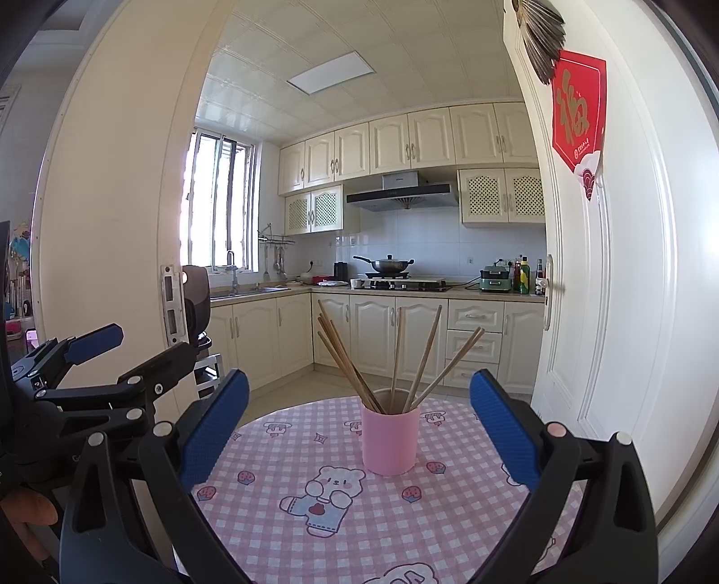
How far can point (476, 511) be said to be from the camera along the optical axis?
0.770 feet

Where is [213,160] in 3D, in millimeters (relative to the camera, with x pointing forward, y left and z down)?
(2120, 1353, -1235)

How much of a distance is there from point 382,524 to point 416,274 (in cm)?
235.1

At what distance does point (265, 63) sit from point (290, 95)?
472mm

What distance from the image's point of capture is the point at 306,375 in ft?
7.781

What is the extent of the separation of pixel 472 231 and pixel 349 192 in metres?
1.189

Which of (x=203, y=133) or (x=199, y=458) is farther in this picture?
(x=203, y=133)

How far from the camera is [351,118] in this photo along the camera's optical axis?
2171 millimetres

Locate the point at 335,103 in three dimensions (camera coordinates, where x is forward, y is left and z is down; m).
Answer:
(1.888, 0.195, -1.553)

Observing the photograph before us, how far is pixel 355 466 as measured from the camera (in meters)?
0.351

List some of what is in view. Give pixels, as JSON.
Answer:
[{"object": "sink", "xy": [252, 292]}]

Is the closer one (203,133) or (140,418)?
(140,418)

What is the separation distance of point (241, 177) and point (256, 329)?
1587 millimetres

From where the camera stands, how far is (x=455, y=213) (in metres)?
2.269

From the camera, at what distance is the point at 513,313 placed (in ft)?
5.400

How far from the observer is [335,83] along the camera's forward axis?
1601mm

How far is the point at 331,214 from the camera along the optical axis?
2.573 metres

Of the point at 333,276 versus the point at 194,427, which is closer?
the point at 194,427
